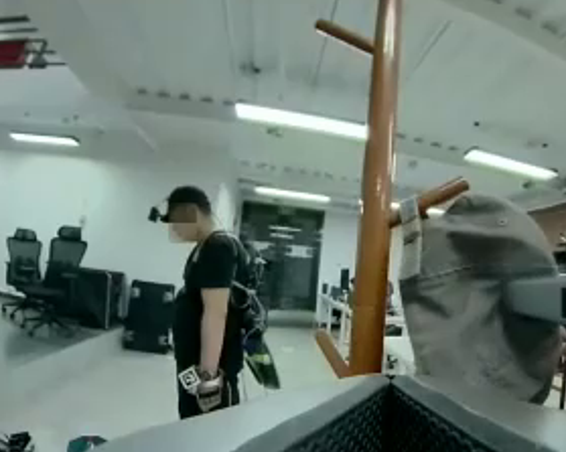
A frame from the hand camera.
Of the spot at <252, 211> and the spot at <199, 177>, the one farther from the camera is the spot at <252, 211>.
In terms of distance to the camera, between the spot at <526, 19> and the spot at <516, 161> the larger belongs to the spot at <516, 161>.
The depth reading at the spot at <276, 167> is 4.99 meters.
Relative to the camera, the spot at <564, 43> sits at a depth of 1.22 meters.
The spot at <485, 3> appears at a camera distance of 1.22 meters.
